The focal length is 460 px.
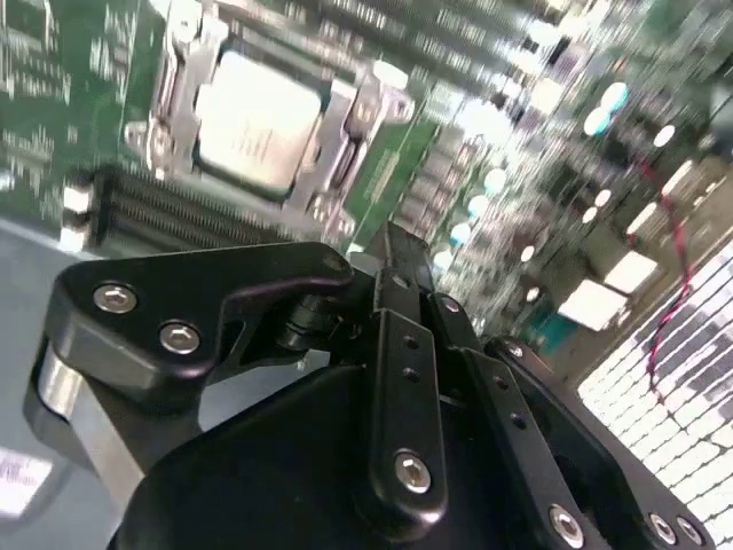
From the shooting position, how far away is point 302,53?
0.164 metres

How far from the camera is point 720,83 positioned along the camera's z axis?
16.2cm

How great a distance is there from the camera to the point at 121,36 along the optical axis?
16.8 cm

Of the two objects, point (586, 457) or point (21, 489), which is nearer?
point (586, 457)

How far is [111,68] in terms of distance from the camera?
17.4cm

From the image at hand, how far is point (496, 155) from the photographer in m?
0.183

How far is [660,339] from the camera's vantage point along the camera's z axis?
0.765 ft

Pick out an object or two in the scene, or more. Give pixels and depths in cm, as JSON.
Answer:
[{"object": "cpu", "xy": [258, 123], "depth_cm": 17.4}]

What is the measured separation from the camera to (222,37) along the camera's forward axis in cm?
16.0

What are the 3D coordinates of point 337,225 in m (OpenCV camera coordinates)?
(-0.012, -0.021, 0.203)

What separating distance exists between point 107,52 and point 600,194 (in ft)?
0.652

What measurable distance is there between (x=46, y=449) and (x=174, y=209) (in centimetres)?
10.5

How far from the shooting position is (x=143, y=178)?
197 mm

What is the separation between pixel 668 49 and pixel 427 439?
0.167 meters

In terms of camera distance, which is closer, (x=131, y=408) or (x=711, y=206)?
(x=131, y=408)

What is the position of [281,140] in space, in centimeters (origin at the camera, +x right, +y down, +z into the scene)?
(-3.3, -5.1, 17.8)

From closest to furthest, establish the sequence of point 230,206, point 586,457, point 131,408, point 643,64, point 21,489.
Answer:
point 131,408 < point 586,457 < point 21,489 < point 643,64 < point 230,206

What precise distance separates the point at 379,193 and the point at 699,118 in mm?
125
